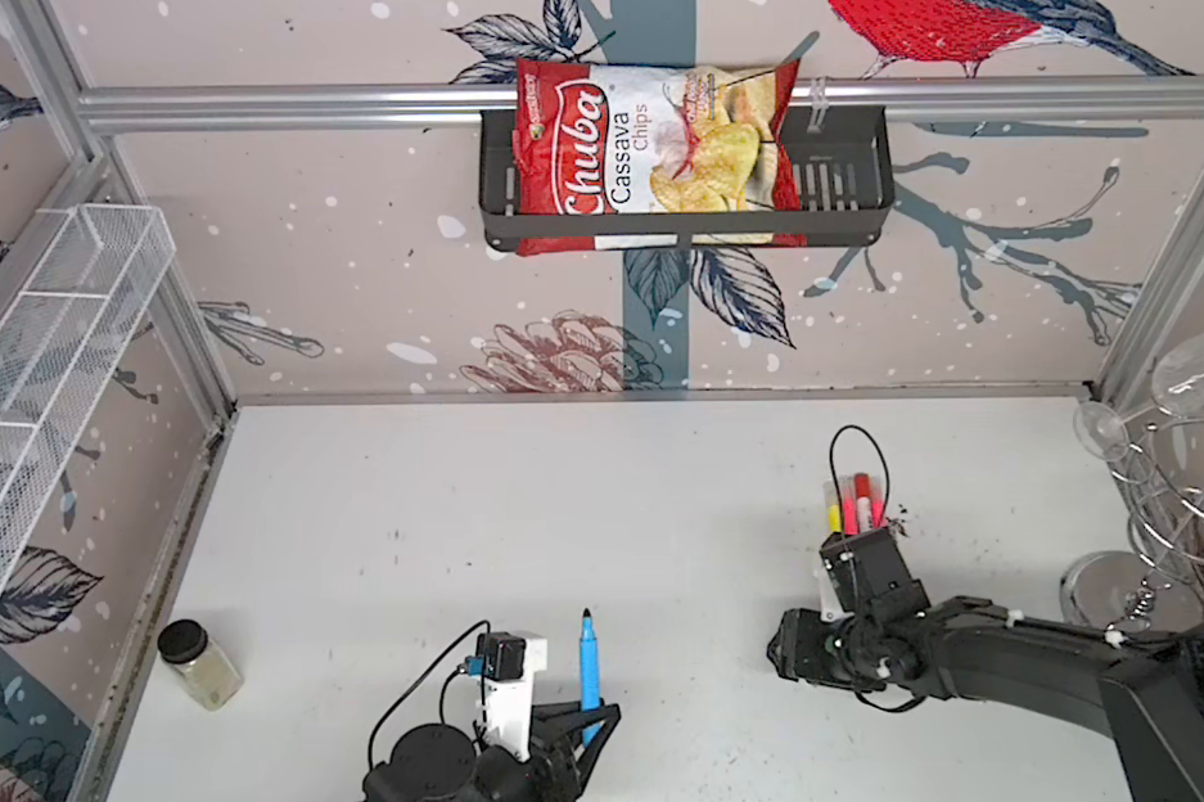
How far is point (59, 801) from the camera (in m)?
0.93
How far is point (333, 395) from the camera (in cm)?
126.8
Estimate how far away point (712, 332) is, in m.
1.21
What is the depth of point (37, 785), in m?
0.90
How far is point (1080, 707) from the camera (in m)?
0.55
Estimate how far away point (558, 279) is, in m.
1.15
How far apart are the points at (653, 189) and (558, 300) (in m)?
0.30
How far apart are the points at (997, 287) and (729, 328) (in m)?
0.34
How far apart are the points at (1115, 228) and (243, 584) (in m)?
1.09
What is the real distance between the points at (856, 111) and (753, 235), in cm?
16.5
